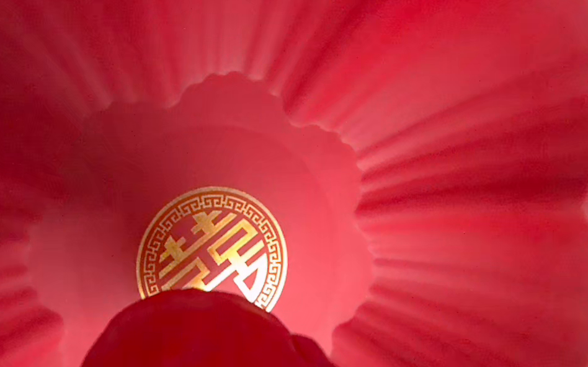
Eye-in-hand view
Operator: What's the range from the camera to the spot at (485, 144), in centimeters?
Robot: It's about 16.2 centimeters away.
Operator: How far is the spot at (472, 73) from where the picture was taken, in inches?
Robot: Its depth is about 5.9 inches.
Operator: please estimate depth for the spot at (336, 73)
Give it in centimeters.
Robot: Roughly 15.3 centimeters.
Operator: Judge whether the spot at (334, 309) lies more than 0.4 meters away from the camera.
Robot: No
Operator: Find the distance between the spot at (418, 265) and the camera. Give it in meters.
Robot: Depth: 0.181 meters.
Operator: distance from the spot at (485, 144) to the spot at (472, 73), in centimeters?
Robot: Just about 2.5 centimeters.
